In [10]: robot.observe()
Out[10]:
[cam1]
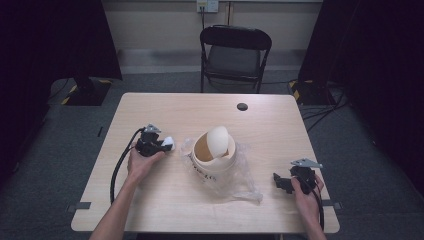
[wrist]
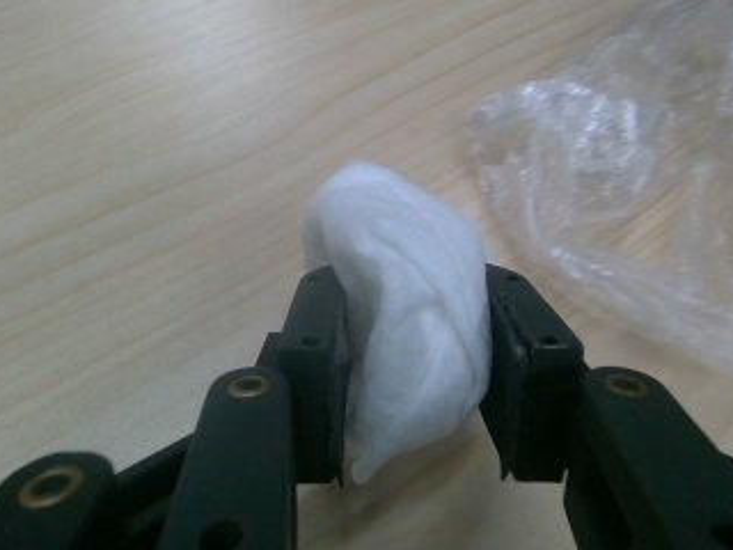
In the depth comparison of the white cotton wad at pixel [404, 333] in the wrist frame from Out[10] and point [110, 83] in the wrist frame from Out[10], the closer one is the white cotton wad at pixel [404, 333] in the wrist frame from Out[10].
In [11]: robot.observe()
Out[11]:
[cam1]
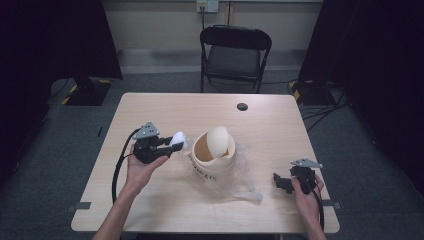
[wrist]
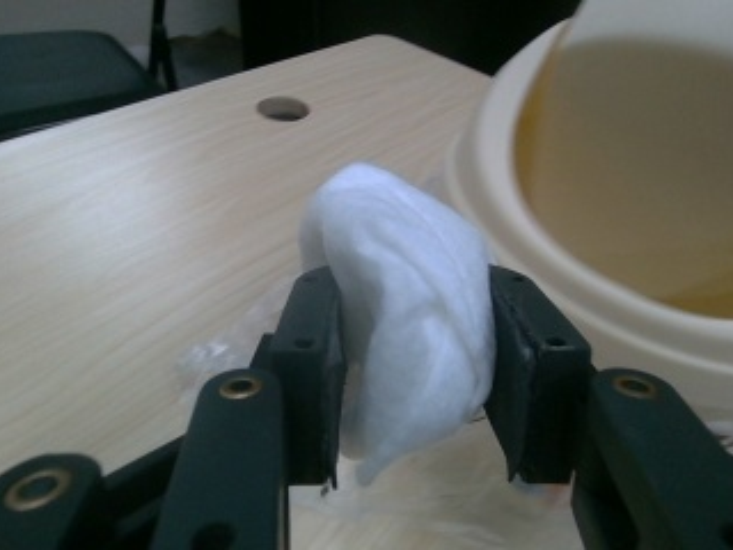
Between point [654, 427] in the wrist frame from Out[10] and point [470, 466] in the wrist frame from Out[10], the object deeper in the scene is point [470, 466] in the wrist frame from Out[10].
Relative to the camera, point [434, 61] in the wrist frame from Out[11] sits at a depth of 59.3 centimetres.
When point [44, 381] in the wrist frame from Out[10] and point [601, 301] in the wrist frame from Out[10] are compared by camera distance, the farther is point [601, 301] in the wrist frame from Out[10].
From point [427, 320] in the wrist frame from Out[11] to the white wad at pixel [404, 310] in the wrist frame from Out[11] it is 0.4 centimetres.
